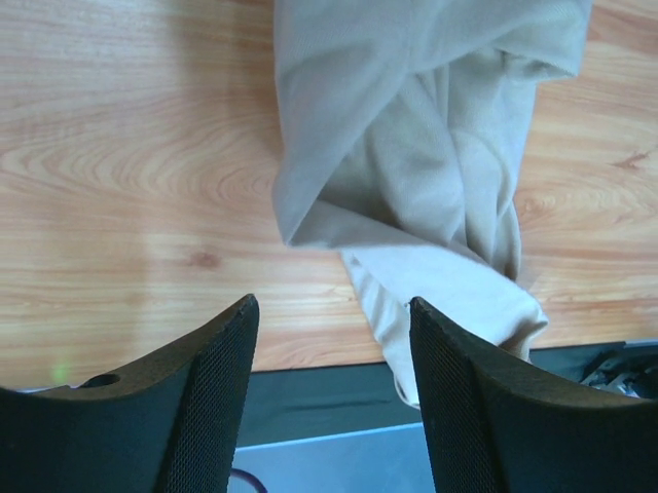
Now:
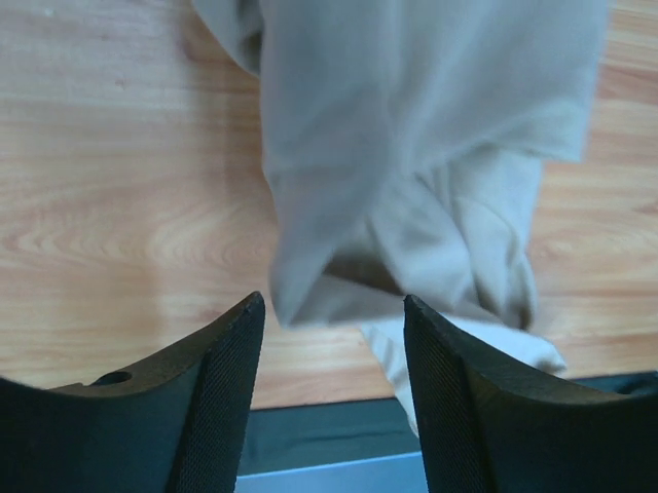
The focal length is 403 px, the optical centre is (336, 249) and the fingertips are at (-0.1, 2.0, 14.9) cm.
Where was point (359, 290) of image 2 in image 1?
[357, 219]
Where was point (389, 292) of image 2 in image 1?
[387, 224]
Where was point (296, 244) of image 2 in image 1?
[302, 153]
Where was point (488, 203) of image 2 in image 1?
[483, 137]
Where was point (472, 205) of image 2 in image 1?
[468, 139]
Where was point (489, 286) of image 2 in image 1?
[480, 230]
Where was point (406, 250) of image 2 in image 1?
[406, 175]
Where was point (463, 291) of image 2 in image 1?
[456, 230]
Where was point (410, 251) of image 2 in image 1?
[410, 176]
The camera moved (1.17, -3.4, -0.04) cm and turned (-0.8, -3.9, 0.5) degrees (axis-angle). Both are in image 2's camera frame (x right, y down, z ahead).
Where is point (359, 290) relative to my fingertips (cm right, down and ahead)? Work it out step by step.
Match in image 1: (357, 219)
Lens distortion: small
Without the rotation = (357, 219) rotated by (0.8, 3.9, -0.5) degrees = (384, 213)
Parallax in y = 213 - 290 = -77 px
Pixels from centre = 213 - 249 = -36 px
Depth = (focal length * move down - pixels from centre * move ahead) / parallax = (403 * (-3.4) - (-36) * (-0.04)) / (-77) = (-1370.2 - 1.44) / (-77) = -1371.64 / (-77) = 17.8 cm
Right of the camera = (x - centre x) * depth / focal length = (359 - 336) * 17.8 / 403 = 1.0 cm
Down from the camera = (y - centre y) * depth / focal length = (290 - 249) * 17.8 / 403 = 1.8 cm
From the fingertips = (right, down, depth) - fingertips = (1.0, 1.8, 17.8) - (-0.1, 2.0, 14.9) = (1.1, -0.2, 2.9) cm
Between the fingers? no
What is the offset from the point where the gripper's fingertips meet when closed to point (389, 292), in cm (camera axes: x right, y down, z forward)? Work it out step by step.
Match in image 1: (387, 224)
Lens distortion: small
Without the rotation = (387, 224) rotated by (0.8, 3.9, -0.5) degrees = (415, 217)
Parallax in y = 217 - 292 = -75 px
Pixels from centre = 217 - 249 = -32 px
Depth = (focal length * move down - pixels from centre * move ahead) / parallax = (403 * (-3.4) - (-32) * (-0.04)) / (-75) = (-1370.2 - 1.28) / (-75) = -1371.48 / (-75) = 18.3 cm
Right of the camera = (x - centre x) * depth / focal length = (389 - 336) * 18.3 / 403 = 2.4 cm
Down from the camera = (y - centre y) * depth / focal length = (292 - 249) * 18.3 / 403 = 2.0 cm
From the fingertips = (right, down, depth) - fingertips = (2.4, 2.0, 18.3) - (-0.1, 2.0, 14.9) = (2.5, 0.0, 3.4) cm
Between the fingers? no
